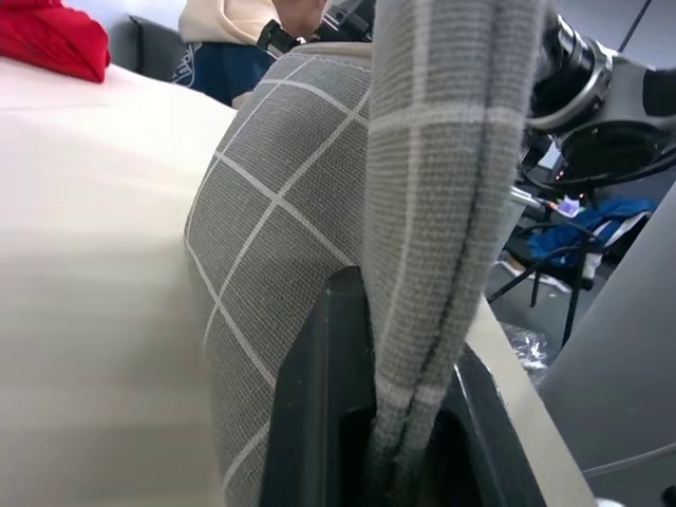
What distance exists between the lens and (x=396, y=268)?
0.061 meters

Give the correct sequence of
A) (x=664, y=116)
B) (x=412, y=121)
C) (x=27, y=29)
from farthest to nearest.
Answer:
1. (x=27, y=29)
2. (x=664, y=116)
3. (x=412, y=121)

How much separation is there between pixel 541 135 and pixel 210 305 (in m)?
0.298

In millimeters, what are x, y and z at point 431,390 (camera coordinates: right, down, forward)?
(13, 18, 57)

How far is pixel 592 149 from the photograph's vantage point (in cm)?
30.1

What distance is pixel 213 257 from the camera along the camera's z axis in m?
0.129

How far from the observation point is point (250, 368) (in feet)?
0.338

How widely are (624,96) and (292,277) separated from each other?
29.9 cm

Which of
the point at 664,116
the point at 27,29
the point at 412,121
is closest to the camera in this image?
the point at 412,121

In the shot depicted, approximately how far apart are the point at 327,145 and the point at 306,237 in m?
0.026

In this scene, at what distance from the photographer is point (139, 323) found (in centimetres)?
15.3

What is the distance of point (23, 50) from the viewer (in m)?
0.460

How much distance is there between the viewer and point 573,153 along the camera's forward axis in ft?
1.016

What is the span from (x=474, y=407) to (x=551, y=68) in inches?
10.96

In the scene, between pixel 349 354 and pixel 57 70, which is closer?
pixel 349 354

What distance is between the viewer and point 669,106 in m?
0.272

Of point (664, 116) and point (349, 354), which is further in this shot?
point (664, 116)

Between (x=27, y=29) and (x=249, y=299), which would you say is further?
(x=27, y=29)

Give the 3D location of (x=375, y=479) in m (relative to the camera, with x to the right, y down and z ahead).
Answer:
(0.006, 0.032, 0.059)

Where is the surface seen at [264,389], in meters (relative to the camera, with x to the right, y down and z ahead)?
(-0.017, 0.031, 0.098)

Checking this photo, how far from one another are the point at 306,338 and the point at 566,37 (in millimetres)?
285

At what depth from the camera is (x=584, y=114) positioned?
0.289 m

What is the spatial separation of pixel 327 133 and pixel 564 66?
9.31 inches
